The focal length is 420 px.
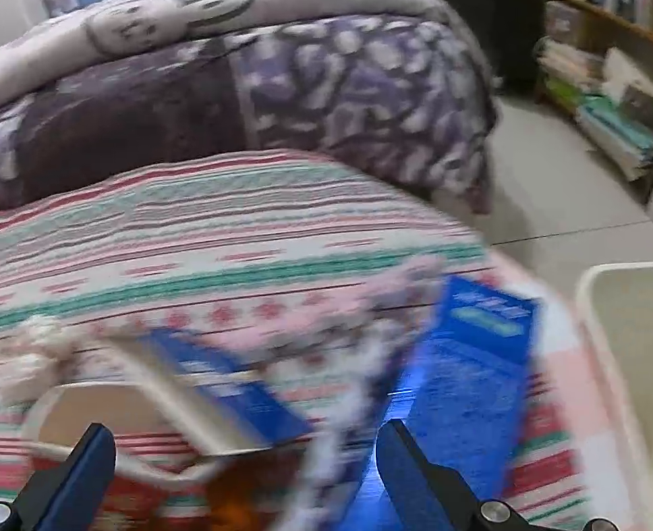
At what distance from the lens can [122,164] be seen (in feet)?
1.26

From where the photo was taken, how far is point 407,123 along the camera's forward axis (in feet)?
1.34

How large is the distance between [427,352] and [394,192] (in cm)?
18.7

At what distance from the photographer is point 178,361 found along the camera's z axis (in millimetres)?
170

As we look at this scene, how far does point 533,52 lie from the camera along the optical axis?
3.184ft

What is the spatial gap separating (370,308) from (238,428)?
0.11 metres

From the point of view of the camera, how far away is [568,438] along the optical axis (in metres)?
0.18

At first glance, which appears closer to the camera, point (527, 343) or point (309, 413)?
point (527, 343)

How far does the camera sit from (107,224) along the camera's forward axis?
1.042ft

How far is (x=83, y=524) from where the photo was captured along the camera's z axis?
68 mm

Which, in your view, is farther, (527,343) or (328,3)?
(328,3)

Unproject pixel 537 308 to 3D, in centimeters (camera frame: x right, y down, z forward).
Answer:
(10.9, 1.8, 19.3)

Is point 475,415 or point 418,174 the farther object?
point 418,174

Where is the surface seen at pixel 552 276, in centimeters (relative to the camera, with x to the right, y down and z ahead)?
(37.2, 0.6, 60.9)

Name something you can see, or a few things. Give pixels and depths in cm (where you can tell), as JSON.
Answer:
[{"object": "paper cup", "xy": [93, 416]}, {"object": "striped cloth", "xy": [187, 254], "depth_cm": 28.0}, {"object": "taller blue box", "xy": [464, 389], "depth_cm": 16.7}]

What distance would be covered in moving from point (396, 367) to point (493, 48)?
1.12m

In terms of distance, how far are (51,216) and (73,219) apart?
0.04 m

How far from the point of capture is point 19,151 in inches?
14.11
